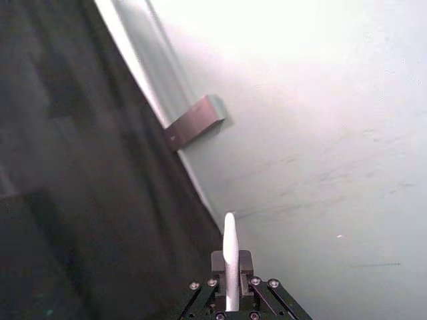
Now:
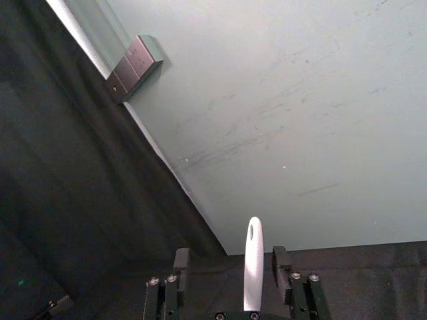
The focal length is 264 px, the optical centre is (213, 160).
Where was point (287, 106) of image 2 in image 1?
[350, 178]
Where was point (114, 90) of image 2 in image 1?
[171, 139]
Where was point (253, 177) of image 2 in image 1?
[303, 241]
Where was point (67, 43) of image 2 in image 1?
[135, 92]
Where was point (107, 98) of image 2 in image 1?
[164, 145]
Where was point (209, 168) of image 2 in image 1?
[256, 224]
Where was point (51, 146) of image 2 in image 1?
[108, 186]
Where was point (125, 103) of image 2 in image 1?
[179, 151]
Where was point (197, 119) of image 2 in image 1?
[251, 176]
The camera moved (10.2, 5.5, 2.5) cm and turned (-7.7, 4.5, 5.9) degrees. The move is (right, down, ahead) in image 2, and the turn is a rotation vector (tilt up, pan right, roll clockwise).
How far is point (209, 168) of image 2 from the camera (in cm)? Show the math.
Match in image 1: (256, 224)
Lens distortion: small
Corrected for the turn = (256, 224) rotated by (7.7, -4.5, -5.9) degrees = (239, 183)
Disparity in x = 239 - 209 = 30 px
Pixels from centre = 239 - 213 = 26 px
Depth = (focal length × move right - pixels from centre × move ahead) / disparity = (264 × 10.2 - 26 × 2.5) / 30 = (2692.8 - 65) / 30 = 2627.8 / 30 = 87.6 cm
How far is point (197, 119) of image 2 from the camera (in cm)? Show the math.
Match in image 1: (251, 176)
Lens distortion: small
Corrected for the turn = (251, 176) rotated by (7.7, -4.5, -5.9) degrees = (230, 138)
Disparity in x = 230 - 197 = 33 px
Pixels from centre = 230 - 213 = 17 px
Depth = (focal length × move right - pixels from centre × move ahead) / disparity = (264 × 10.2 - 17 × 2.5) / 33 = (2692.8 - 42.5) / 33 = 2650.3 / 33 = 80.3 cm
